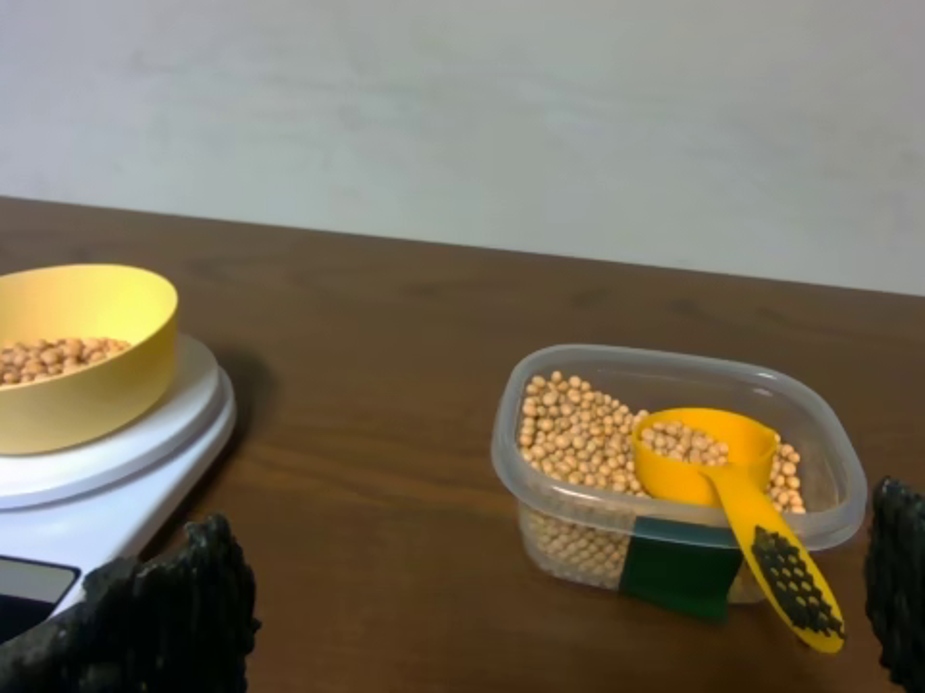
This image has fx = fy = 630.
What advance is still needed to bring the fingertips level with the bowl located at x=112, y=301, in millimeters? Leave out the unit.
249
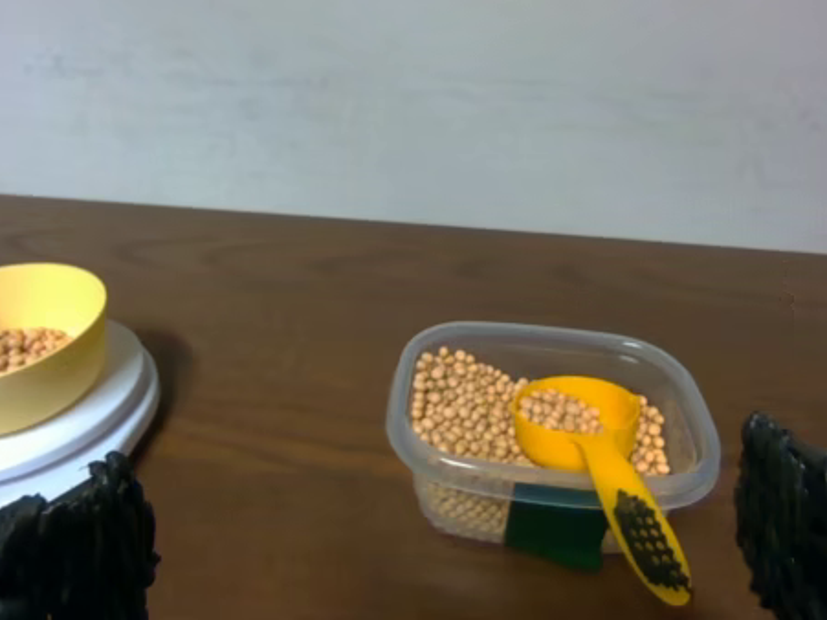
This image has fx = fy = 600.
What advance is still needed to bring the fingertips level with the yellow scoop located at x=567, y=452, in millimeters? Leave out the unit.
153
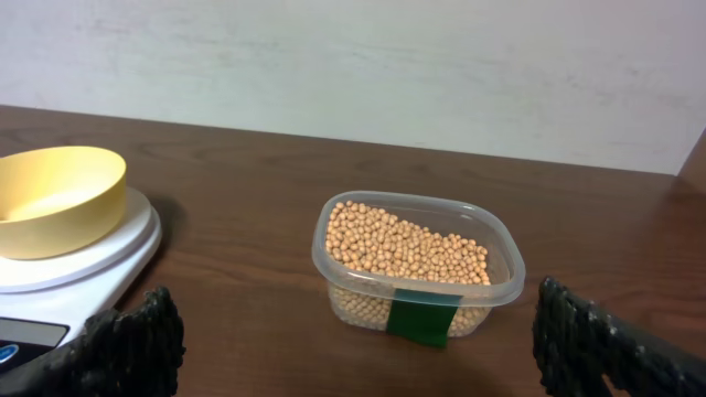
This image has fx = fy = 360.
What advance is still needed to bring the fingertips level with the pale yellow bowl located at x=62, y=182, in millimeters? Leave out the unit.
230
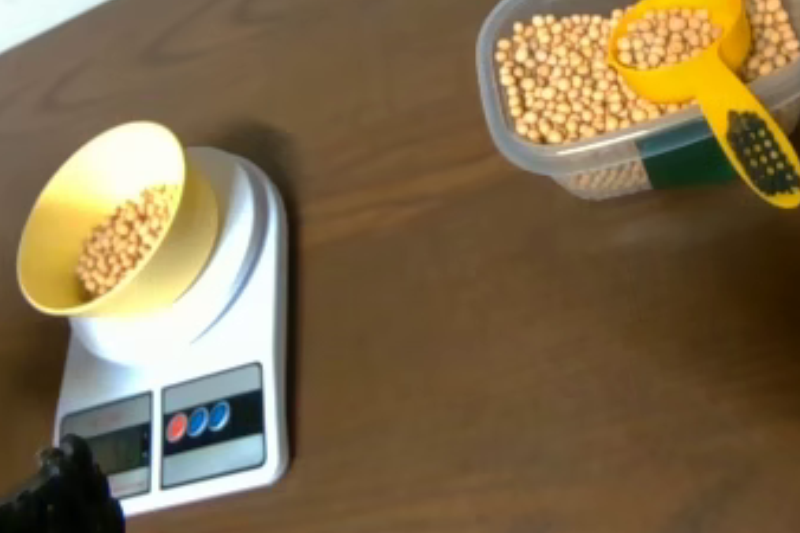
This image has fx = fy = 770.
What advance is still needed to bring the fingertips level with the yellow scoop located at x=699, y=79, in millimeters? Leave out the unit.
245
